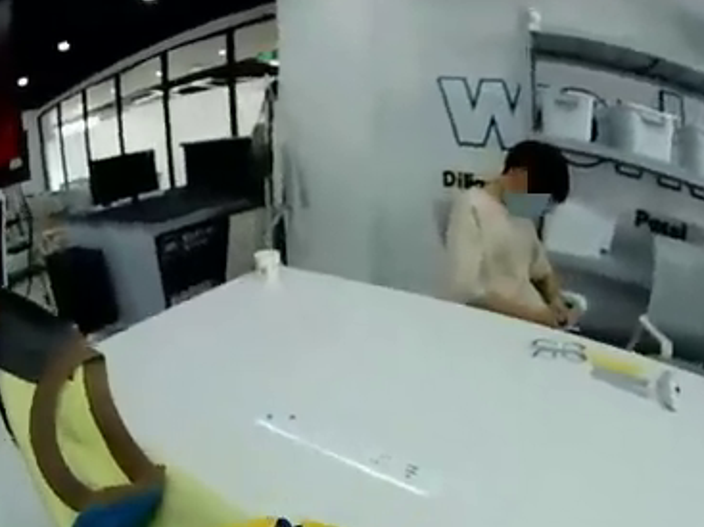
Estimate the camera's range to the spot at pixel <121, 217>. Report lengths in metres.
2.389 m
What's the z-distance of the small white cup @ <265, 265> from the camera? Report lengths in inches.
43.8 in
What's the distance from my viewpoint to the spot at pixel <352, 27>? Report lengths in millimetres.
2404 mm
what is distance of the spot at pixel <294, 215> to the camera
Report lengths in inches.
115.0 in
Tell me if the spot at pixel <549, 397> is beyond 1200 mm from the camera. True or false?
false
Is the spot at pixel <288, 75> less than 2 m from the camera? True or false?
false
